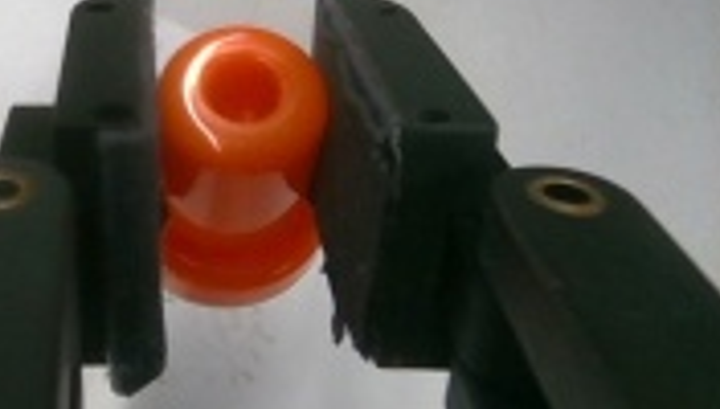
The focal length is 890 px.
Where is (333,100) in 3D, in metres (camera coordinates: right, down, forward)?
(-0.003, -0.011, 0.096)

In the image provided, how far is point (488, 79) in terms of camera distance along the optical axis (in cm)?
19.9

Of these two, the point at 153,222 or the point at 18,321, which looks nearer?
the point at 18,321

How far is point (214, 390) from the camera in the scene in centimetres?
14.6

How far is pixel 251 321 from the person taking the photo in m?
0.15

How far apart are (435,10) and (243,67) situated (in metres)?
0.12

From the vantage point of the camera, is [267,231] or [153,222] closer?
[153,222]

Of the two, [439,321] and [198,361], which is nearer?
[439,321]

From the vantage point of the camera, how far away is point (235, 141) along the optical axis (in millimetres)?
92

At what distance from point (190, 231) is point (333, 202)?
0.02m

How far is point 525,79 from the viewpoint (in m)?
0.20

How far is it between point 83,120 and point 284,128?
0.03 m

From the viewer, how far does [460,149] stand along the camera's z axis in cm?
8.0

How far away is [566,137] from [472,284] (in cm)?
12.3

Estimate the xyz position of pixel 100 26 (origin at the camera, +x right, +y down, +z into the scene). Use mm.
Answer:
(-26, -18, 86)

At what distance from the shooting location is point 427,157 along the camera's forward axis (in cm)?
8.0

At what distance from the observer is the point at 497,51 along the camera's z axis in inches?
8.05
